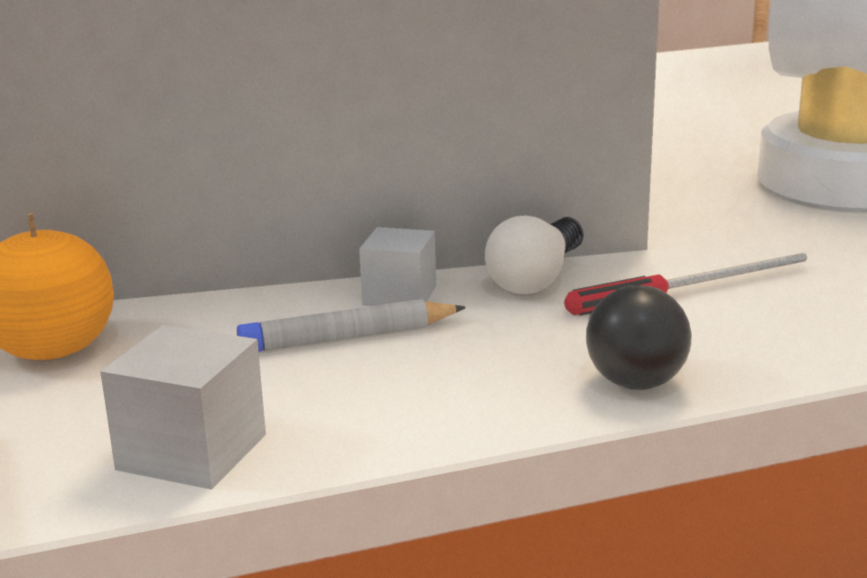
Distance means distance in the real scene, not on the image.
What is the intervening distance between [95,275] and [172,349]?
94 millimetres

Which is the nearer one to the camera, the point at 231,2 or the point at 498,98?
the point at 231,2

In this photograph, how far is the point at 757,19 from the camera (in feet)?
8.410

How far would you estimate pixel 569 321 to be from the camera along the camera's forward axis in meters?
0.570

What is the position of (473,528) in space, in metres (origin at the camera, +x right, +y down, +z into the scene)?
(0.062, 0.368, 1.888)

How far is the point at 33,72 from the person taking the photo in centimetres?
55.6

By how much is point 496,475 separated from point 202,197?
22.0 centimetres

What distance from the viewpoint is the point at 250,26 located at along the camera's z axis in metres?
0.566

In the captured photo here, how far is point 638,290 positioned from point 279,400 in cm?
15.3

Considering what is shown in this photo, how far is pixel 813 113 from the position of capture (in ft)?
2.311

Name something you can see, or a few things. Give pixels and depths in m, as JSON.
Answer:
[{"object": "block", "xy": [184, 405], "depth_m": 0.435}, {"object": "screwdriver", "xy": [593, 294], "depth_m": 0.571}]

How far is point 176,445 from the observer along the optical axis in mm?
444

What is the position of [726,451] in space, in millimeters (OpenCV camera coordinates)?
(118, 65, 494)

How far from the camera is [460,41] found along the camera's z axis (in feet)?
1.925

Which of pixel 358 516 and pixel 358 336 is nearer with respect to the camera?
pixel 358 516

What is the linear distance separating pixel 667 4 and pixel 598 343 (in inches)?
140.11

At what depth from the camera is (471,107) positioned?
601 millimetres

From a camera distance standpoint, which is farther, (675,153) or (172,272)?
(675,153)
